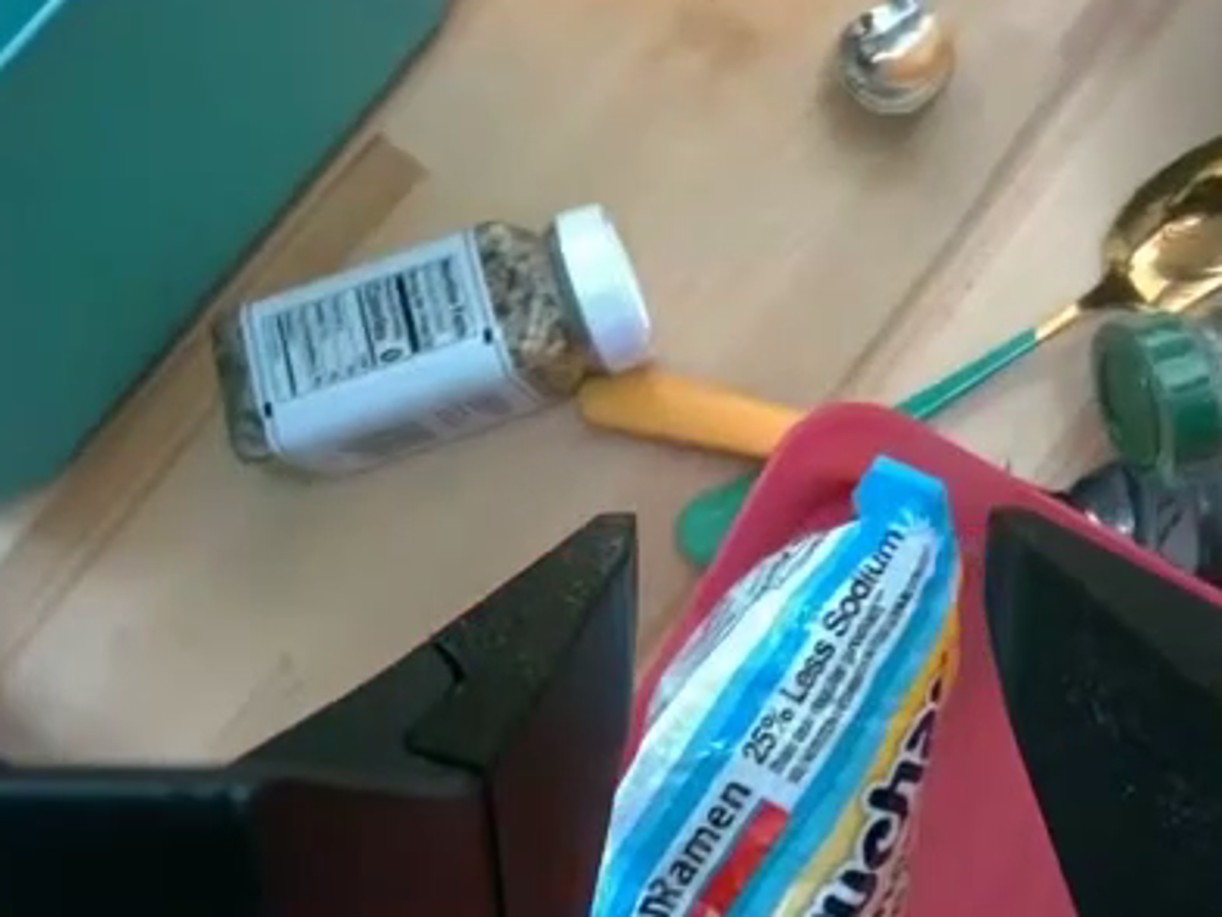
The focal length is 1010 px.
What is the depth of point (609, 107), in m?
0.31
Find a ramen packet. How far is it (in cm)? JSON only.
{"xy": [787, 709], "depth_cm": 16.2}
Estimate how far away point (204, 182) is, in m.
0.27
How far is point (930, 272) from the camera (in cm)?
29.1
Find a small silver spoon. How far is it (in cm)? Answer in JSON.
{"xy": [902, 20], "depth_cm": 29.4}
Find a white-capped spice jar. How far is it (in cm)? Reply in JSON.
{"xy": [428, 341], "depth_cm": 25.2}
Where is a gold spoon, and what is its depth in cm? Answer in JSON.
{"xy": [1211, 210], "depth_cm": 26.0}
